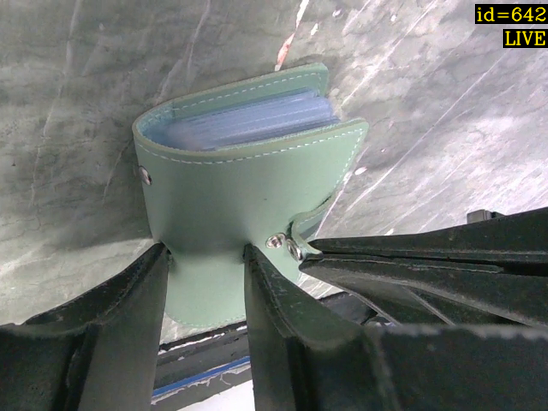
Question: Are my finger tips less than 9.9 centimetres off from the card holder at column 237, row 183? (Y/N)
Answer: Y

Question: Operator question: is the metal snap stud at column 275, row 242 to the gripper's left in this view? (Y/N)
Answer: N

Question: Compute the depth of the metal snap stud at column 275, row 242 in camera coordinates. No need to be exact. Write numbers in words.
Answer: Fifteen centimetres

